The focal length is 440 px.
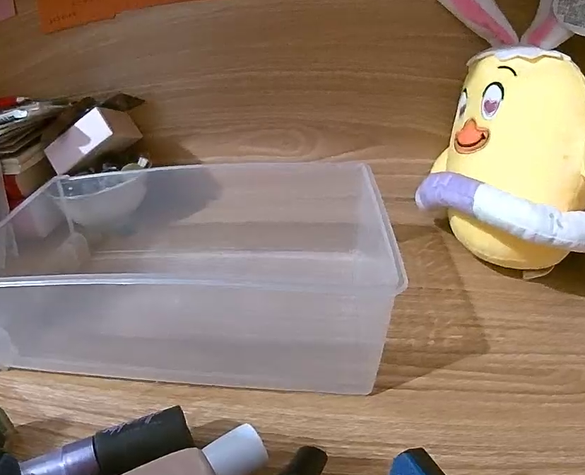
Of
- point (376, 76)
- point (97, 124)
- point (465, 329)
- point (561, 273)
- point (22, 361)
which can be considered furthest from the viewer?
point (376, 76)

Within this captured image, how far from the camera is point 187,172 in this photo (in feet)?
1.078

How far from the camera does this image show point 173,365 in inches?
8.68

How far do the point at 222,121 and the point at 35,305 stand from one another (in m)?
0.283

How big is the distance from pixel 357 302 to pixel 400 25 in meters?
0.304

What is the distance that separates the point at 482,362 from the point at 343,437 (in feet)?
0.348

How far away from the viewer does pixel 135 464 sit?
16.1cm

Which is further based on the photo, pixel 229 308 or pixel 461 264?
pixel 461 264

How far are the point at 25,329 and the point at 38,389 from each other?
0.042 m

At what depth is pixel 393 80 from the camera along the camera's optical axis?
39.7cm

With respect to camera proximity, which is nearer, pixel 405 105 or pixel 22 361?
pixel 22 361

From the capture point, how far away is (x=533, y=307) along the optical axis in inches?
11.44

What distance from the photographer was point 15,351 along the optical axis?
0.223 metres

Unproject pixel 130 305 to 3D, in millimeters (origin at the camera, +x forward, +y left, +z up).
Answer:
(198, 78, -31)

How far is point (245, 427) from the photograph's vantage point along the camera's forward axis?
0.176 m

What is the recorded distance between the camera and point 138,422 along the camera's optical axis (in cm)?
17.3

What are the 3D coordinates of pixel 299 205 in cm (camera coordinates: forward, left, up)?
(34.0, -0.6, 2.5)

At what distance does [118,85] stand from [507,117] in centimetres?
36.3

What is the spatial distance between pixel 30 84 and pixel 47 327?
13.63 inches

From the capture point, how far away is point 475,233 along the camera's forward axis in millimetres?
305

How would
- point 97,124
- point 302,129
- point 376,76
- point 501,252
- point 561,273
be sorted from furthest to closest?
point 302,129
point 376,76
point 97,124
point 561,273
point 501,252

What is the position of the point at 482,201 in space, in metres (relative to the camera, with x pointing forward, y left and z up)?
(0.268, -0.126, 0.029)

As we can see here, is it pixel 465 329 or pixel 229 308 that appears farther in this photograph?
pixel 465 329
